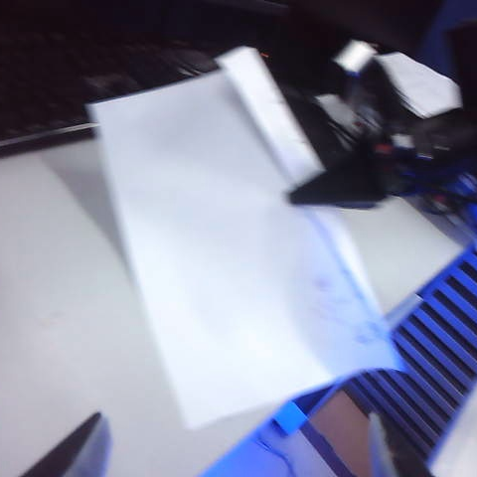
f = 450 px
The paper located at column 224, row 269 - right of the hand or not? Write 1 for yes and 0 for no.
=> 0
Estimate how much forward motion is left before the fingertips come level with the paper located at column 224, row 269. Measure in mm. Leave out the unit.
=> 253
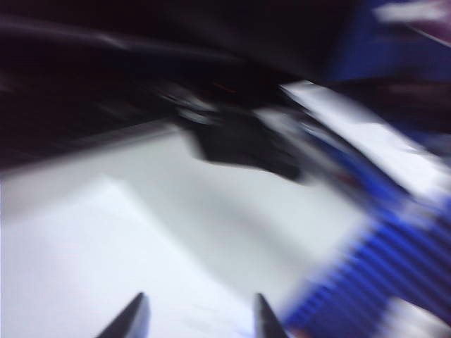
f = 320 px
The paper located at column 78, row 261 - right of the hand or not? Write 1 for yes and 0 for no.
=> 0
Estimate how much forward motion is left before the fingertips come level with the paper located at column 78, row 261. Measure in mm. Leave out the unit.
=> 185
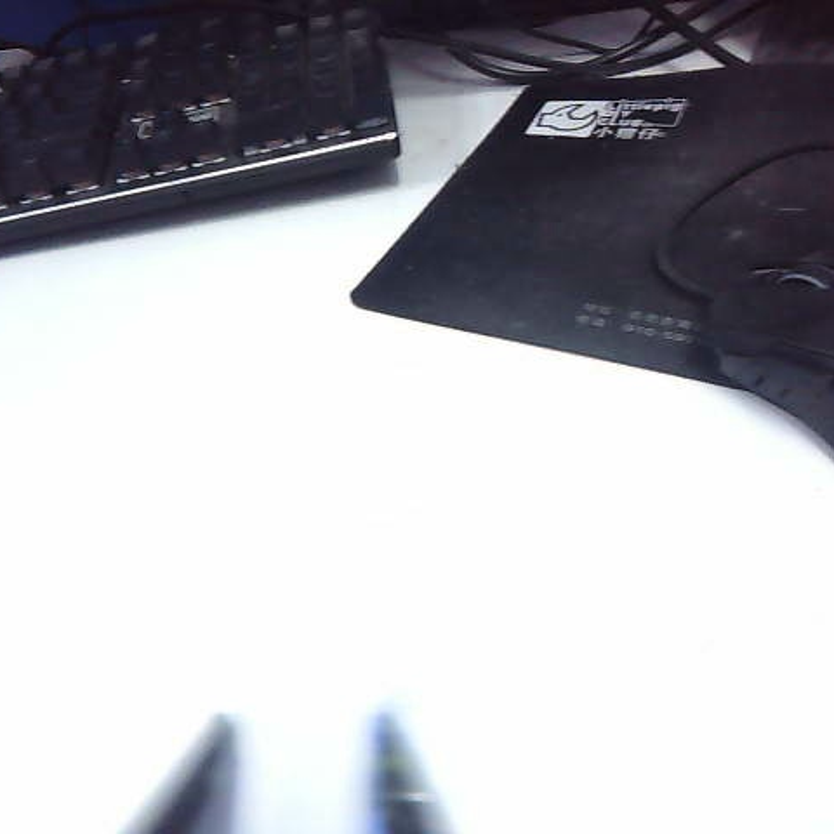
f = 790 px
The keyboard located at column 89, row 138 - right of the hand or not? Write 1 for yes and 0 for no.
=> 0
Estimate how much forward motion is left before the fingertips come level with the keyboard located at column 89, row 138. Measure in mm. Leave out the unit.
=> 354
